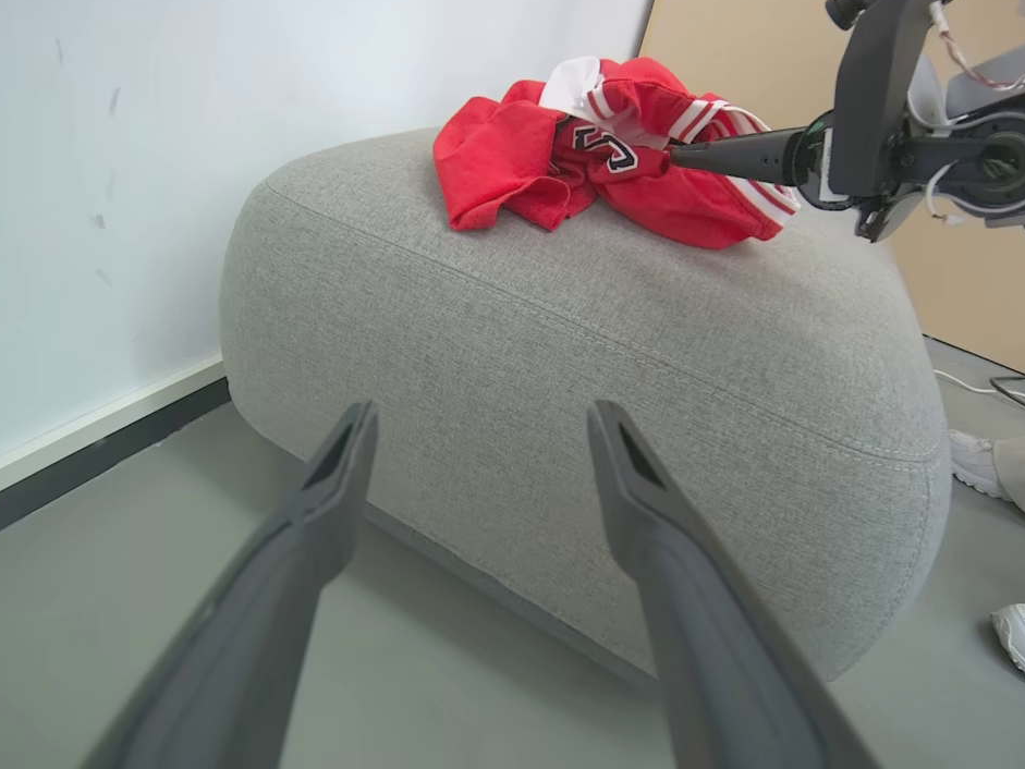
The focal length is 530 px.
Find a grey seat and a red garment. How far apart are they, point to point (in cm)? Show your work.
Grey seat: at (752, 342), depth ≈ 31.9 cm
Red garment: at (528, 157), depth ≈ 37.2 cm
Difference across the image ≈ 18.9 cm
Depth difference = 37.2 - 31.9 = 5.3 cm
Distance = √(difference across the image² + depth difference²) = √(18.9² + 5.3²) = 19.6 cm
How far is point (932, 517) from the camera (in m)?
0.296
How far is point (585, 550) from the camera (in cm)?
35.5
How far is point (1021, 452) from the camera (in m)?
0.777
